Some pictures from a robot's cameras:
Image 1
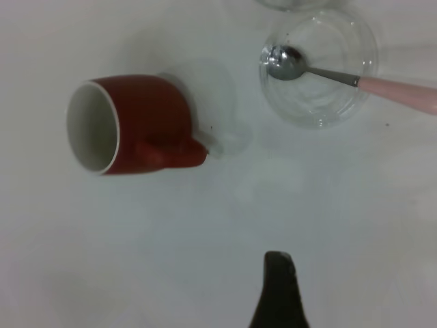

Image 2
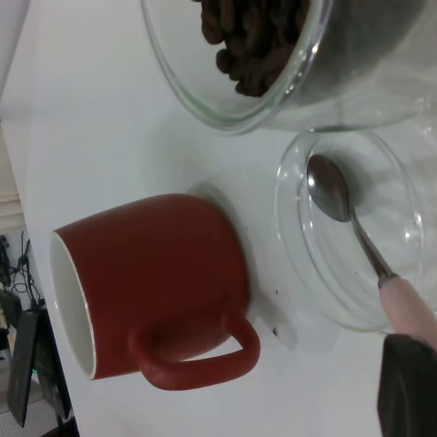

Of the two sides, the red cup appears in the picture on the left.
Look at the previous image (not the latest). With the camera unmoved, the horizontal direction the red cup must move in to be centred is right.
